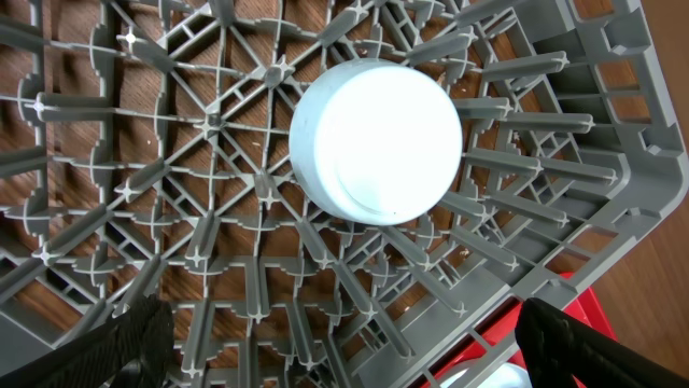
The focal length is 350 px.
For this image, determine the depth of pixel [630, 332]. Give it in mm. 461mm
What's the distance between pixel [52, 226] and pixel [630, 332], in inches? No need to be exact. 26in
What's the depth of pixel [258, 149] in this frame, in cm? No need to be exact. 27cm
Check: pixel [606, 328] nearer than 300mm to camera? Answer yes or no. no
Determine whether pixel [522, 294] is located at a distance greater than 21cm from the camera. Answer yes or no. yes
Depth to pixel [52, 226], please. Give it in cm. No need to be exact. 25cm
